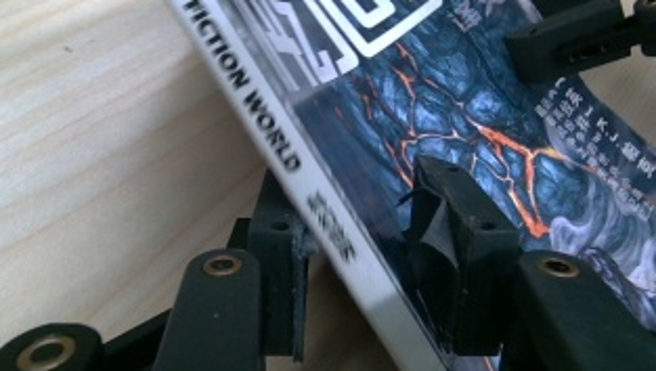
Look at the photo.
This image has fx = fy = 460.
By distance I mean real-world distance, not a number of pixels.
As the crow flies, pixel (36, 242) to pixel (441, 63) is 146 millimeters.
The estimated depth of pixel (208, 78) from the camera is 147 millimeters.
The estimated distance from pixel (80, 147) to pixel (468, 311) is 110 millimeters.
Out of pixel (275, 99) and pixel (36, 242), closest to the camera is pixel (275, 99).
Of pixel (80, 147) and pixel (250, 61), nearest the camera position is pixel (250, 61).
